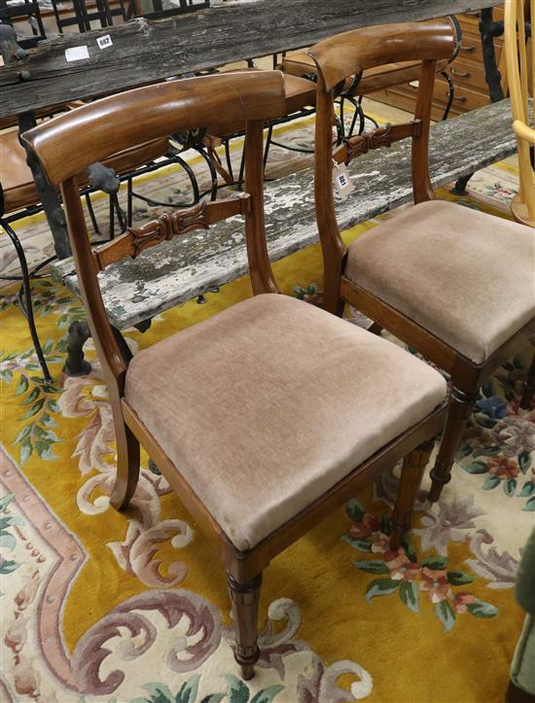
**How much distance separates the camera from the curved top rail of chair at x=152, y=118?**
approx. 1.29 m

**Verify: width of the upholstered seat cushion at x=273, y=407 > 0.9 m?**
no

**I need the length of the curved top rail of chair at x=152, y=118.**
approx. 0.40 m

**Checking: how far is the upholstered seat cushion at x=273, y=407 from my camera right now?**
approx. 1.30 m

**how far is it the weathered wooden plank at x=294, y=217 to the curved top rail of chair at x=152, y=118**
approx. 0.66 m

